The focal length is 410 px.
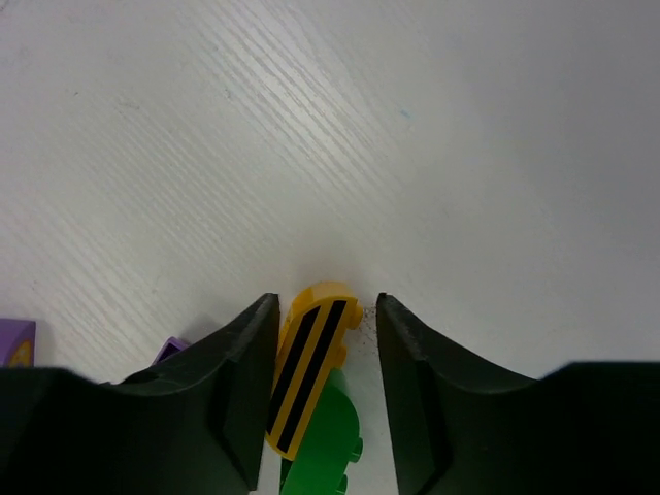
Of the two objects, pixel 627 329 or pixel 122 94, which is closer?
pixel 122 94

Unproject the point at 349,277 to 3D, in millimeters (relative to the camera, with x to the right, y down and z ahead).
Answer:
(9, 13, 170)

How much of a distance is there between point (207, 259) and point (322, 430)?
79 mm

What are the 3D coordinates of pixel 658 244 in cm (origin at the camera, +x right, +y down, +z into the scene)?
(14.7, 0.0, 17.8)

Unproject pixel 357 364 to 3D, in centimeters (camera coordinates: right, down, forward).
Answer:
(1.3, 5.0, 17.3)

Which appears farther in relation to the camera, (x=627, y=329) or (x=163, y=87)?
(x=627, y=329)

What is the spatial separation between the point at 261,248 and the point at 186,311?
0.133 feet

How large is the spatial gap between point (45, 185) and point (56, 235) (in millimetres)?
20

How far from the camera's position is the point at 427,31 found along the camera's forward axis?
0.164 m

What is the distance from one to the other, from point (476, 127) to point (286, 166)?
0.081 meters

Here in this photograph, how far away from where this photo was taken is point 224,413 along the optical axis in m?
0.080

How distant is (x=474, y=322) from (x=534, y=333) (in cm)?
2.8

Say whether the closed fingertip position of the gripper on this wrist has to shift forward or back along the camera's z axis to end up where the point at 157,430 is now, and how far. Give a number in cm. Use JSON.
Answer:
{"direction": "back", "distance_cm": 9.7}

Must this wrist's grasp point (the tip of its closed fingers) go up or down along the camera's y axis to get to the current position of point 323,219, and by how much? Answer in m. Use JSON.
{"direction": "up", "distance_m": 0.032}

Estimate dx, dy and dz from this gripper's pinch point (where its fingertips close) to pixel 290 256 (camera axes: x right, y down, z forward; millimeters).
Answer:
(-15, -17, 18)

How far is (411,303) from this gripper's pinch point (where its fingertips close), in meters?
0.043

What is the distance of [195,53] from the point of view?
159 mm

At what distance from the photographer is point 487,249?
0.566ft

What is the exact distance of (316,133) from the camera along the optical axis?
0.164m

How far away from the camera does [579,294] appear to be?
0.177 m

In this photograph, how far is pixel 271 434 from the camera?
0.465 ft

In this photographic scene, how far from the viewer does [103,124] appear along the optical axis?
0.520ft

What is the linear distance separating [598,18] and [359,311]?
15.8 cm

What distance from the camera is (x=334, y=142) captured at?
0.541ft
